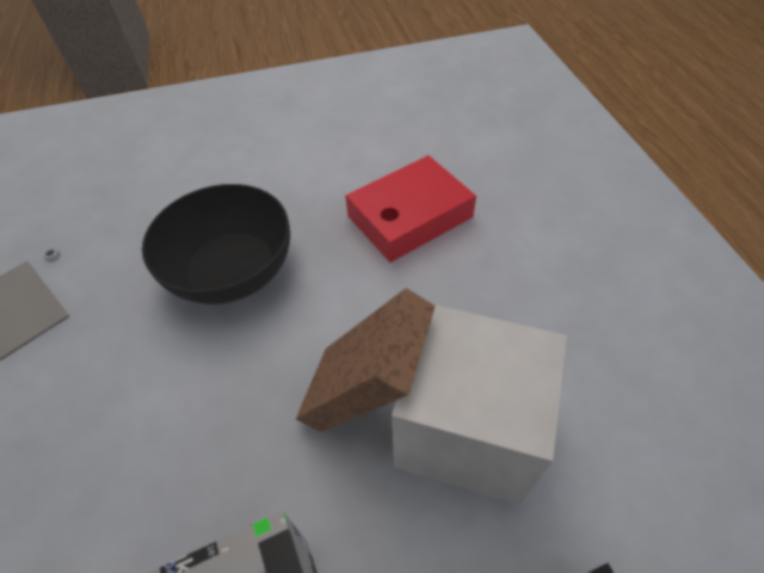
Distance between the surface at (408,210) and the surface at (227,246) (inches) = 7.2
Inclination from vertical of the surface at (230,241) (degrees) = 90
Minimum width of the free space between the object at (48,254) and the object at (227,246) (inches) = 4.7
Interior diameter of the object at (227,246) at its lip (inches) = 4.9
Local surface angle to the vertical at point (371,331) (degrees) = 32
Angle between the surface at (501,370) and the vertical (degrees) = 90
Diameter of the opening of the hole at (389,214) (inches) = 0.7
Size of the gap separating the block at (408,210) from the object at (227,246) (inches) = 2.6
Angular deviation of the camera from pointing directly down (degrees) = 37
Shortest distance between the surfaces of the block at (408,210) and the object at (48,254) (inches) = 11.5
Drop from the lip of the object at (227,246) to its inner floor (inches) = 1.7
